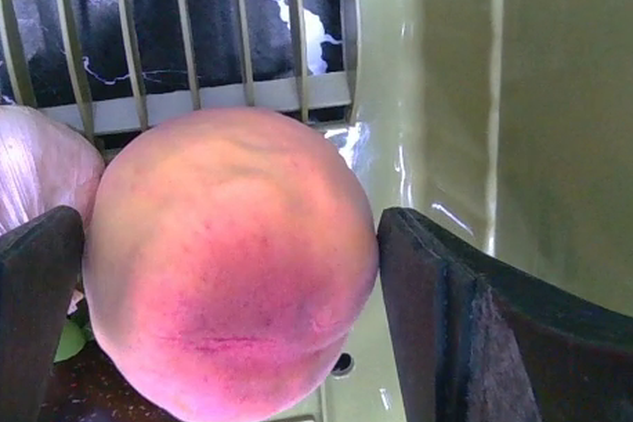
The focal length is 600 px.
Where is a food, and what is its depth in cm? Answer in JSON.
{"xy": [232, 248], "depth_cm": 12.0}
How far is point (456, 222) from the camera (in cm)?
18.4
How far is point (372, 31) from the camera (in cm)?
18.6
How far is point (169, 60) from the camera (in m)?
0.18
